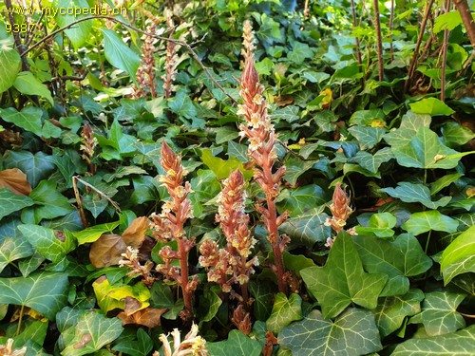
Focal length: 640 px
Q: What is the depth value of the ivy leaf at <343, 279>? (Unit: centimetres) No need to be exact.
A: 59cm.
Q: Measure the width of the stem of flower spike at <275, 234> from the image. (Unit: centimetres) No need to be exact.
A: 1cm.
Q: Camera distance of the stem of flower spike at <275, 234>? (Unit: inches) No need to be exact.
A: 24in.
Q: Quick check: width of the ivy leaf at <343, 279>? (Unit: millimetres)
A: 69mm.
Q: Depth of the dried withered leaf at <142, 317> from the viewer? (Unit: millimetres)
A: 634mm.
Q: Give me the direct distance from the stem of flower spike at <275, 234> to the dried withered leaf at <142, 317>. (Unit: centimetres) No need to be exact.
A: 16cm.
